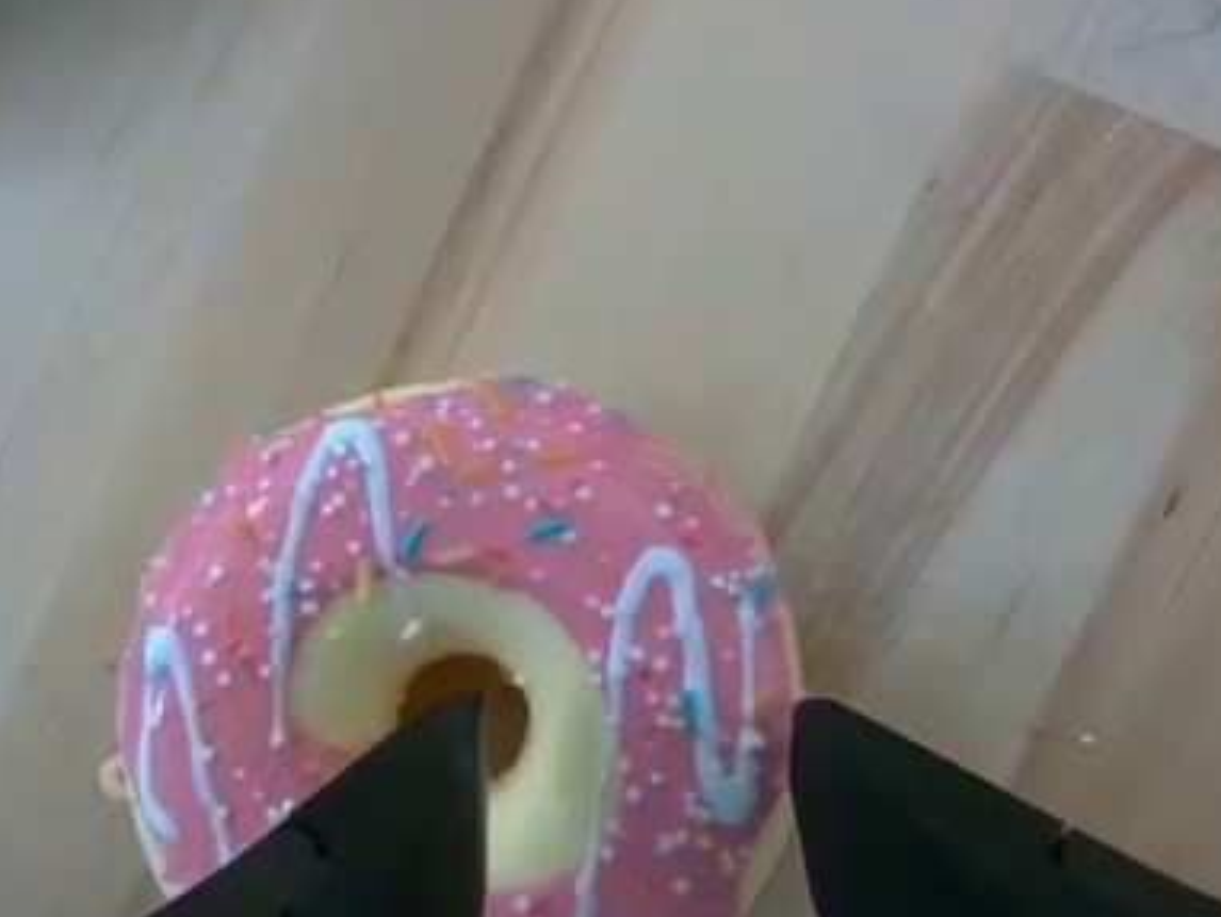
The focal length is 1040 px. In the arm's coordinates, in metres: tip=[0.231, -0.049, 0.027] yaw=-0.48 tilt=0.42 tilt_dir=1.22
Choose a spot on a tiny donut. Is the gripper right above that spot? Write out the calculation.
Tiny donut: pixel (461, 538)
Spot straight below the gripper: (655, 738)
Error right in the image ≈ -0.020 m
Error up in the image ≈ 0.021 m
Image right, in the arm's axes = (cos(yaw), sin(yaw)) = (cos(-0.48), sin(-0.48)) = (0.887, -0.462)
Image up, in the arm's axes = (-sin(yaw), cos(yaw)) = (0.462, 0.887)
Move = error right × image right + error up × image up = -0.020 × (0.887, -0.462) + 0.021 × (0.462, 0.887) = (-0.008, 0.028) m
Target = tip + move = (0.231, -0.049) + (-0.008, 0.028) = (0.223, -0.021) m
Length of the move = √((-0.008)² + 0.028²) = 0.029 m
Lined up (within 0.02 m)? 0.029 ≥ 0.02, so no
